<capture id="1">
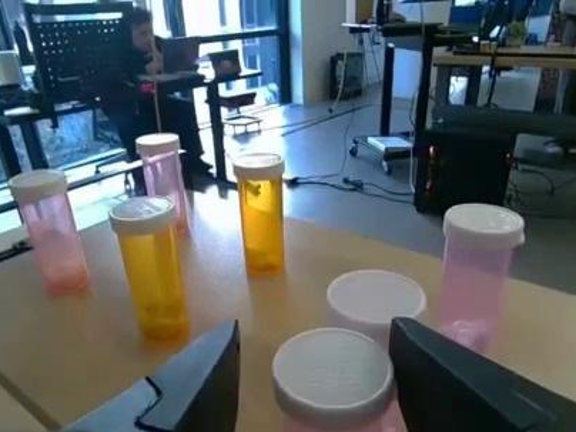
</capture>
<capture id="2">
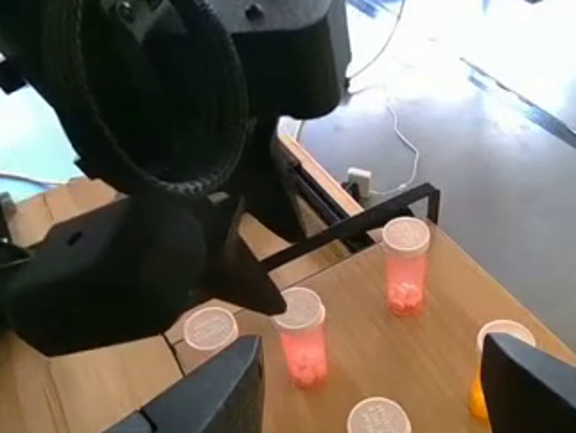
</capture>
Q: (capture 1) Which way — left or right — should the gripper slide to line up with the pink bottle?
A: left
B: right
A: A: left
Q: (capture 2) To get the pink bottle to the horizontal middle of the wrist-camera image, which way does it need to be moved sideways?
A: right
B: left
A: B: left
